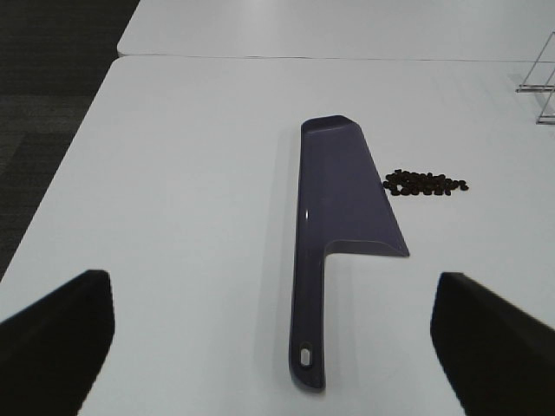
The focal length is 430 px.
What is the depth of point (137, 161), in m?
0.522
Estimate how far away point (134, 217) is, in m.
0.463
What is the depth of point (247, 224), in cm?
45.7
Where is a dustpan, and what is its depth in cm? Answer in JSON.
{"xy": [335, 203], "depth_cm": 47.4}
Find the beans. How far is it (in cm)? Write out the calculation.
Location: (425, 183)
Edge pixels: (383, 182), (466, 182)
Apparent size = 466 - 383 = 83 px
Physical size ≈ 9.6 cm
Distance = focal length · physical size / apparent size = 430 · 9.6 / 83 = 49.7 cm
